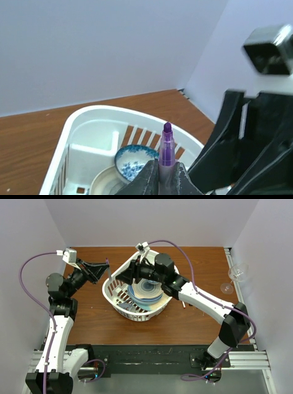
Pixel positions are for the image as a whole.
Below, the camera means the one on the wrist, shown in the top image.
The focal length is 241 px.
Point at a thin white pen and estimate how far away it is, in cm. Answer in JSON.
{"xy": [165, 157], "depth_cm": 14.0}
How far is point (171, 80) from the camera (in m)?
1.001
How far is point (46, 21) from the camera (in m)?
0.517
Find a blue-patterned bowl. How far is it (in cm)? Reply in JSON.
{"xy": [133, 159], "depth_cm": 53.1}
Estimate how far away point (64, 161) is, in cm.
42.7
